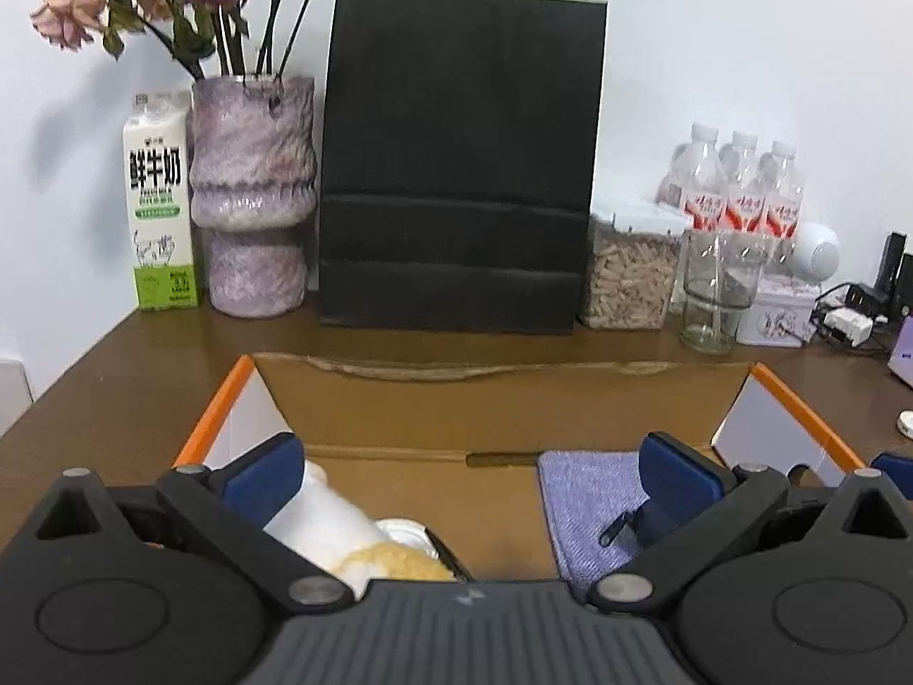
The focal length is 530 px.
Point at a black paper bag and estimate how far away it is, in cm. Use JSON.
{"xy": [455, 165], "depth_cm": 47.3}
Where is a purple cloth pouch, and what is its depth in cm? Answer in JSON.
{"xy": [589, 504], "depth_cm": 28.8}
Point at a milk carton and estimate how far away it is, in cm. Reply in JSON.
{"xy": [159, 202], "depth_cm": 47.5}
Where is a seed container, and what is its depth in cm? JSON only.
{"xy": [631, 278], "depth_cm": 52.4}
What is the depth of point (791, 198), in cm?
57.0
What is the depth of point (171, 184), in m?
0.474
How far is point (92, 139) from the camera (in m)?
0.530
